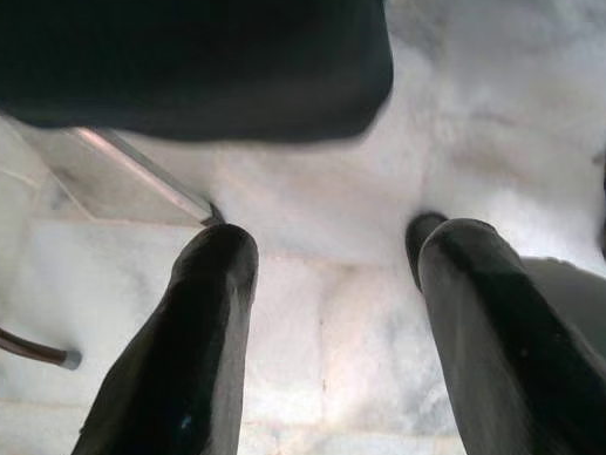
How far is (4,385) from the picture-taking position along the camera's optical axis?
0.645 metres

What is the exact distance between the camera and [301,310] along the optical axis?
0.602 meters

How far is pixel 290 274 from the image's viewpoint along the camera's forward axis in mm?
595

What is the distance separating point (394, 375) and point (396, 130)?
31.2 cm

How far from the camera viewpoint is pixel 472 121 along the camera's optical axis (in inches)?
21.59

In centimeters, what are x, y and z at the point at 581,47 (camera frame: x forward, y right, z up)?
(52.6, 31.6, 20.4)

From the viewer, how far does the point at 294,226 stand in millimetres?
583

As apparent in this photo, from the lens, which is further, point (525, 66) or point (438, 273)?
point (525, 66)

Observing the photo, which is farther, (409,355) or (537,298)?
(409,355)

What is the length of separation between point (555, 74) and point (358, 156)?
242mm

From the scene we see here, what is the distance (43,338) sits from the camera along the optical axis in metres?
0.631

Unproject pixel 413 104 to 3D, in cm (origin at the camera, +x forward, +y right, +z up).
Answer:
(54.9, 13.0, 14.3)

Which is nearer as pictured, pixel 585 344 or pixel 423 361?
pixel 585 344

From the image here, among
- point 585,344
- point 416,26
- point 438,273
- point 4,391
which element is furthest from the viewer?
point 4,391

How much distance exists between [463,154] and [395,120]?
91 mm

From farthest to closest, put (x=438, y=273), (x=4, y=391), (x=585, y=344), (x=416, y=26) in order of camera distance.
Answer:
1. (x=4, y=391)
2. (x=416, y=26)
3. (x=438, y=273)
4. (x=585, y=344)

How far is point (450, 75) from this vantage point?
1.773 ft

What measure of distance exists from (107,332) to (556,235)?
588 millimetres

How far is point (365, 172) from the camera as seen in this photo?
0.566 m

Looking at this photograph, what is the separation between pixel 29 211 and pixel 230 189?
0.881ft

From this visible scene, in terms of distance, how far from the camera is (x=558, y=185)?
0.554 metres

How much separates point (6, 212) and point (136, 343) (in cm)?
64.3

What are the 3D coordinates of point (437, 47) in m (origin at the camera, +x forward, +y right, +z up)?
(0.535, 0.155, 0.206)
